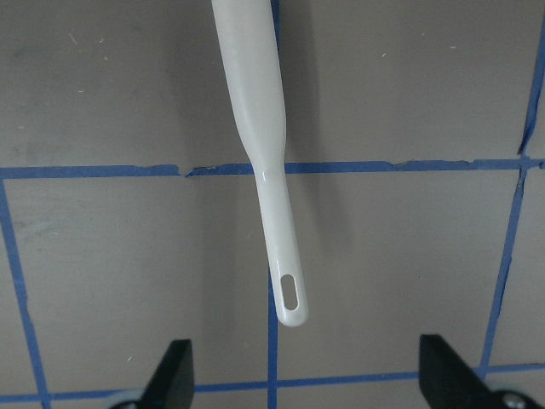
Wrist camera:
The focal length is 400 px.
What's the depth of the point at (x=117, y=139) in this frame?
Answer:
Approximately 335 millimeters
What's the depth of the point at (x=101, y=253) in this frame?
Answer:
Approximately 366 millimeters
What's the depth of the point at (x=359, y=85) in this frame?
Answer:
Approximately 335 millimeters
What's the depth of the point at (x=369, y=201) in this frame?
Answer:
Approximately 370 millimeters
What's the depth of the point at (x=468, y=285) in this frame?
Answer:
Approximately 409 millimeters
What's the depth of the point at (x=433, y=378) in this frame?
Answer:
Approximately 133 millimeters
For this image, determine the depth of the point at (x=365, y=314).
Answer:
Approximately 410 millimeters
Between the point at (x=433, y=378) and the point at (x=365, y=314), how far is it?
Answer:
Approximately 285 millimeters
